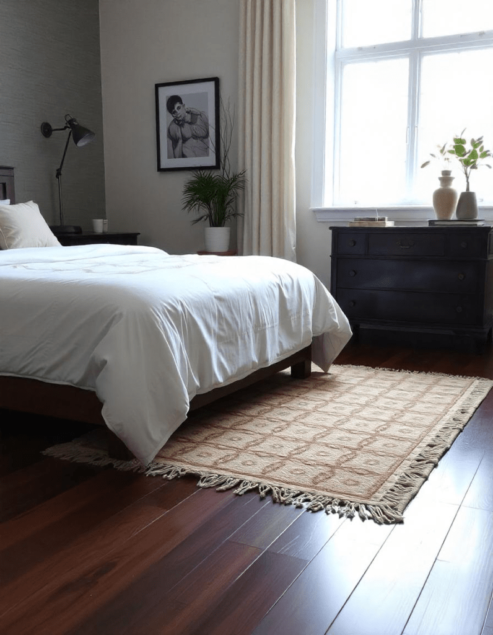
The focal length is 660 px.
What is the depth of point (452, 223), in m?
3.941
